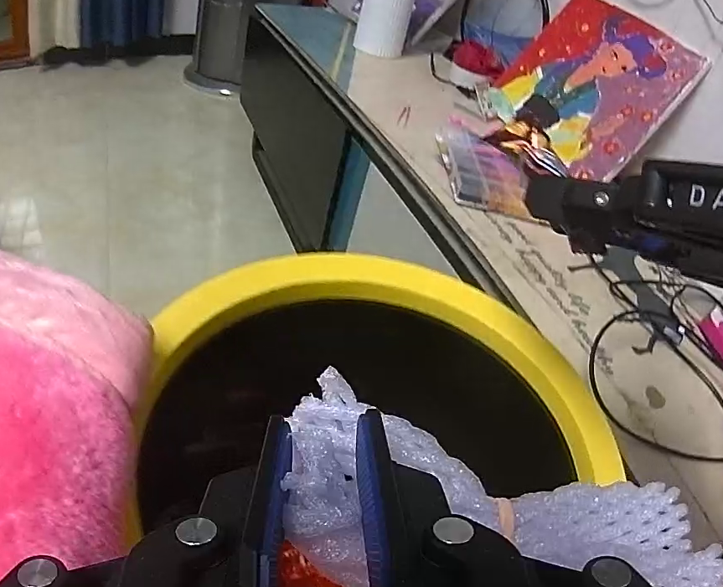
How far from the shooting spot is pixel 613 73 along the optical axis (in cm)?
68.7

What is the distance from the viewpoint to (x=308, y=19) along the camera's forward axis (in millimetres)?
1082

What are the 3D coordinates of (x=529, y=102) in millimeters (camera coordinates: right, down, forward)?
(284, -317, 788)

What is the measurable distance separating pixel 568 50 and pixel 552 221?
725mm

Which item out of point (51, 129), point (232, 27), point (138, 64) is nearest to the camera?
point (51, 129)

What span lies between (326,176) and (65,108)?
1171 millimetres

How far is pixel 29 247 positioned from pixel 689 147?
1.27 m

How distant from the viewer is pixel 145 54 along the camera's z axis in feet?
6.04

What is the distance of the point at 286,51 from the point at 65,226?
0.63 meters

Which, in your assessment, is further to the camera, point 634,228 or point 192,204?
point 192,204

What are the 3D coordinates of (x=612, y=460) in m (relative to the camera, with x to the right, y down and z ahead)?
(0.144, 0.092, 0.256)

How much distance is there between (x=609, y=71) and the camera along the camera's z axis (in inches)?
27.19

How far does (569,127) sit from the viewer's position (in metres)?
0.73

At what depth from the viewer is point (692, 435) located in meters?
0.40

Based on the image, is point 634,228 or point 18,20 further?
point 18,20

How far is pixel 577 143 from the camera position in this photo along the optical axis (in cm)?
71.3

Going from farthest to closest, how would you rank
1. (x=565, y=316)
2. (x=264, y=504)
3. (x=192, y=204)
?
(x=192, y=204) > (x=565, y=316) > (x=264, y=504)

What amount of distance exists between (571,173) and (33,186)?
122.6 centimetres

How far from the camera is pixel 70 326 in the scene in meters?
0.18

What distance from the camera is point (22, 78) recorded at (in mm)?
1573

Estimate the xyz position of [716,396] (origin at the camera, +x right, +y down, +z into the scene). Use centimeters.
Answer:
(38.2, 10.4, 44.8)

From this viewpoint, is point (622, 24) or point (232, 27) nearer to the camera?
point (622, 24)

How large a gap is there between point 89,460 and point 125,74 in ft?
6.43
